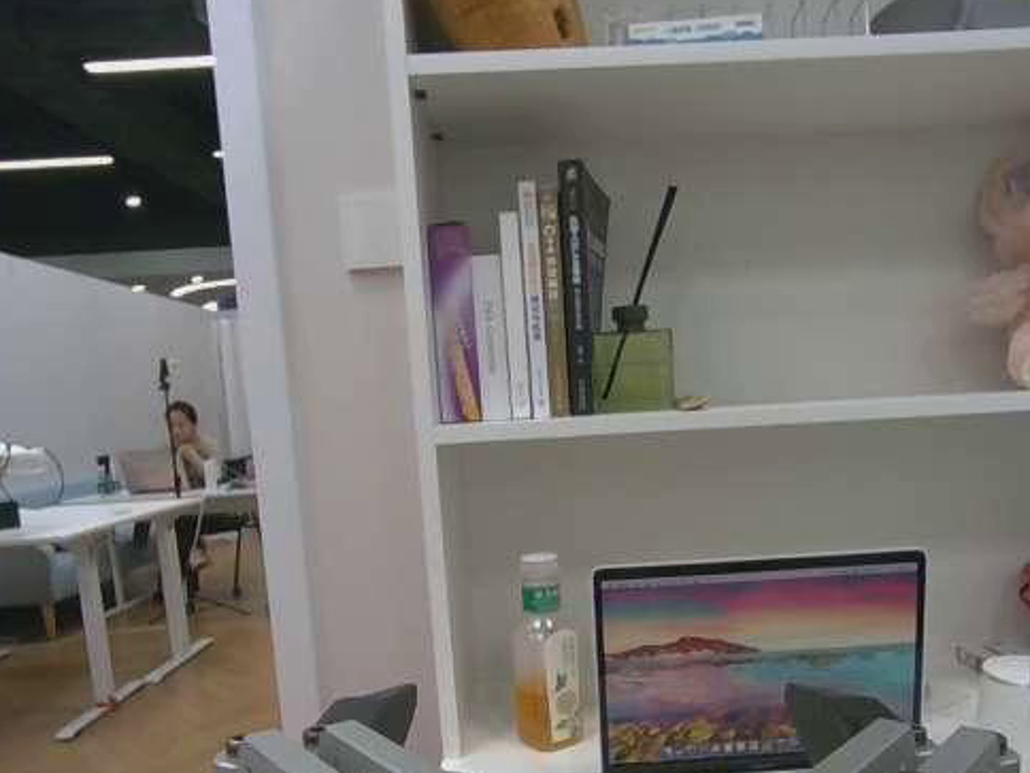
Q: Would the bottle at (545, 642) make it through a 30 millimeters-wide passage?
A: No.
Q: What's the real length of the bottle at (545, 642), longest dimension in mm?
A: 204
